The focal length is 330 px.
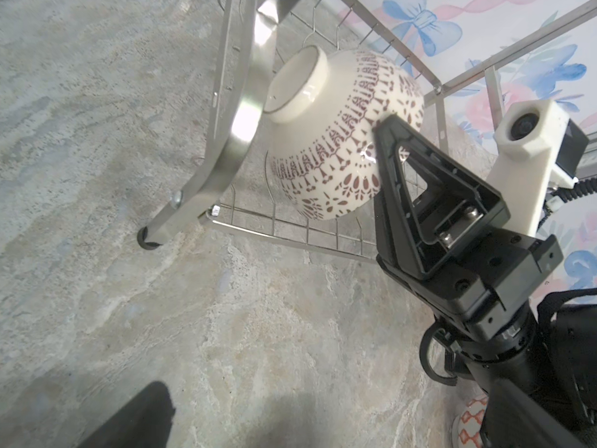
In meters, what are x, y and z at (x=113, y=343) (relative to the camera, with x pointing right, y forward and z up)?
(-0.113, 0.220, -0.068)

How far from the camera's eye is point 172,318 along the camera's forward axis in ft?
0.798

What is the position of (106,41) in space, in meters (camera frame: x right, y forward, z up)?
(-0.138, 0.248, 0.125)

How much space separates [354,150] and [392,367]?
29.1 centimetres

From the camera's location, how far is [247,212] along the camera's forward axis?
0.294 metres

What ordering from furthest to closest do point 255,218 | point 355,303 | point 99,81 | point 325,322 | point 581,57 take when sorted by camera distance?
1. point 581,57
2. point 355,303
3. point 325,322
4. point 255,218
5. point 99,81

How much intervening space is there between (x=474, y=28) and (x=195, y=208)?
50.1 centimetres

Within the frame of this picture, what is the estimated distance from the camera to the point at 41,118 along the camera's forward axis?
0.713 ft

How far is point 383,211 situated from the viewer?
0.187 meters

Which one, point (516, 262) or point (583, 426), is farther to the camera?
point (583, 426)

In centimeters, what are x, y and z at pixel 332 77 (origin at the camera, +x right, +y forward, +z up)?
(1.9, 17.2, 7.4)

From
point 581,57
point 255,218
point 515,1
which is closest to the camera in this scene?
point 255,218

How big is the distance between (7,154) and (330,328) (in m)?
0.269

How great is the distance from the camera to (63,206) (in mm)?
217

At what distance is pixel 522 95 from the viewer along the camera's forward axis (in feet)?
1.878

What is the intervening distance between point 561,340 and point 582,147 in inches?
4.44

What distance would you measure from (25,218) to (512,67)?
659 millimetres

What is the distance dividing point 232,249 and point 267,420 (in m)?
0.129

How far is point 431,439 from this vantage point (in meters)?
0.392

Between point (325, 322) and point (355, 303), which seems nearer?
point (325, 322)

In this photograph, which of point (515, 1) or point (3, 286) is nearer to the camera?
point (3, 286)

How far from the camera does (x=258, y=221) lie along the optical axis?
0.985ft

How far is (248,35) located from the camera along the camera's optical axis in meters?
0.140
